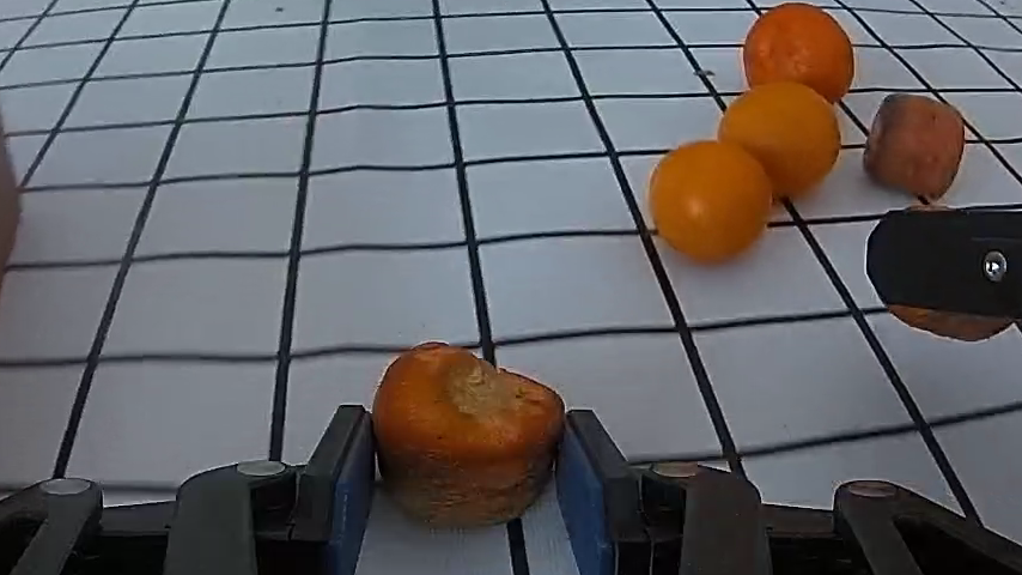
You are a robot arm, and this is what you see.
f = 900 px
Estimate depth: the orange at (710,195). Its depth is about 0.218 m.
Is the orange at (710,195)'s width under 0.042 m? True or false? true
